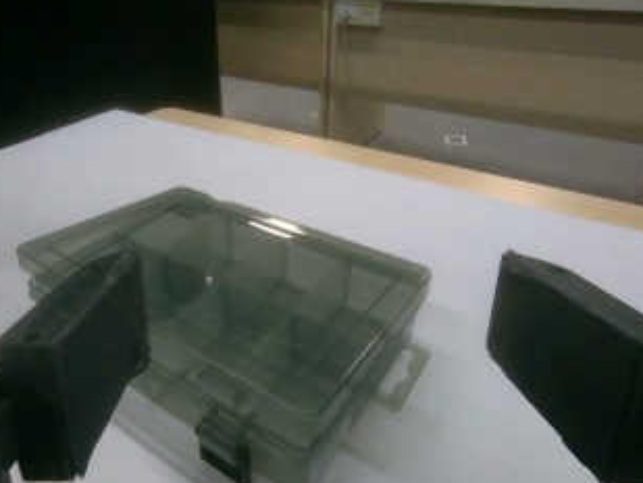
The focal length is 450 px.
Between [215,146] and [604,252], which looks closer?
[604,252]

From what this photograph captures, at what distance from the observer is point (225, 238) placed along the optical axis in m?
0.32

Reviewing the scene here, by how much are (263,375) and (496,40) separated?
1.56 m

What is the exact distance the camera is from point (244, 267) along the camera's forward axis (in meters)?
0.27

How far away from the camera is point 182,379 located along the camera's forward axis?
0.632ft

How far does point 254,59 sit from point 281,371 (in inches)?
75.20

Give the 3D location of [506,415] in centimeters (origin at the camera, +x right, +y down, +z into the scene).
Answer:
(9.3, 8.9, 23.9)

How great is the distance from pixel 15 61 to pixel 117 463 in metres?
0.89

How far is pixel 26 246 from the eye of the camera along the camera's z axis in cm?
24.6

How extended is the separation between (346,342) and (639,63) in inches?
61.06

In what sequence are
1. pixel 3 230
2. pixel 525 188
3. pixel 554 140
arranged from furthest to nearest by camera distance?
pixel 554 140
pixel 525 188
pixel 3 230

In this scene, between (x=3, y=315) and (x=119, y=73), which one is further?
(x=119, y=73)

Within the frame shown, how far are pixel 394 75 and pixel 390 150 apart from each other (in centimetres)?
54.2

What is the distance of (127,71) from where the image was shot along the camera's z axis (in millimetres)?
1060

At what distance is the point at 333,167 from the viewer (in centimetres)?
47.9

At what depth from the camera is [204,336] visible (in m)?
0.25

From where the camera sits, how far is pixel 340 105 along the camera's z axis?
1.89 metres

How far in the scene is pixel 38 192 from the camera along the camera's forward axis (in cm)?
41.5

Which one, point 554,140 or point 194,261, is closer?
point 194,261

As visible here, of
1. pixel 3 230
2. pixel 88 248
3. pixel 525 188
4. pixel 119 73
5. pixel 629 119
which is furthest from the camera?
pixel 629 119

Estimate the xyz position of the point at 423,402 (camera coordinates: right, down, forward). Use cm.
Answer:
(5.3, 8.5, 24.4)

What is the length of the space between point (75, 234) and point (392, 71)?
160.6cm

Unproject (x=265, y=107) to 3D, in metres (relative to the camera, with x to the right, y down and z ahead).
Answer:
(-0.333, -0.785, 2.631)
